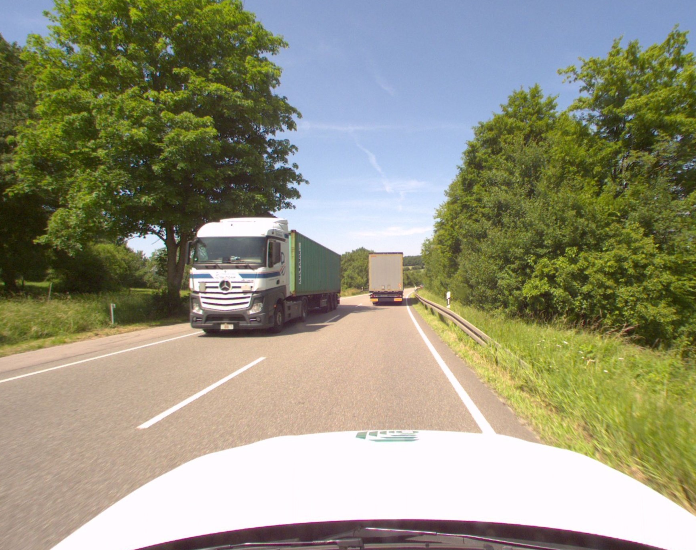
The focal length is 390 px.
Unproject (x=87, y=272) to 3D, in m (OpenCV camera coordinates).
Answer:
(-24.21, -0.16, 38.89)

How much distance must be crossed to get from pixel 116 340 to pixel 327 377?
8.95 meters

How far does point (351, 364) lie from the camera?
7530mm

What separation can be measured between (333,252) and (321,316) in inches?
231

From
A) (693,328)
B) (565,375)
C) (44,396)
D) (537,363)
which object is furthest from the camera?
(693,328)

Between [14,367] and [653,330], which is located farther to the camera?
[653,330]

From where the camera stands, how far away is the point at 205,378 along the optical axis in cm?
676

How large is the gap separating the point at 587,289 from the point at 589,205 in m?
3.35

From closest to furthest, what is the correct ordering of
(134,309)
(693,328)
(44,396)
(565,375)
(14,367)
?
(565,375), (44,396), (14,367), (693,328), (134,309)

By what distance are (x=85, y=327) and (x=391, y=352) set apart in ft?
47.3

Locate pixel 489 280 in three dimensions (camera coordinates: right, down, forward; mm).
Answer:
(5312, 215, 14033)

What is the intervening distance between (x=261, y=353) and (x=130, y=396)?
357cm

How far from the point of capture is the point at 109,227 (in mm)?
17831

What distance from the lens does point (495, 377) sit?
5833mm

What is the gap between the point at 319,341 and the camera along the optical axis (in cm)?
1069

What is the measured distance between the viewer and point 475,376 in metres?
6.25

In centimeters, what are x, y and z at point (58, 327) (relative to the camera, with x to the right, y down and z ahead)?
(-1123, 205, 1623)

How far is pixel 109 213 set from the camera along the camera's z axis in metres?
17.5

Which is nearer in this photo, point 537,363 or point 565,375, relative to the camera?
point 565,375

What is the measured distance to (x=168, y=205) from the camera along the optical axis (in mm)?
19900

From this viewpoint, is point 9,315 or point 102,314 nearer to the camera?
point 9,315

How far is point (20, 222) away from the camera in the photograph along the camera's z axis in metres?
24.0

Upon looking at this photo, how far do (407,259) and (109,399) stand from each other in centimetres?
2338
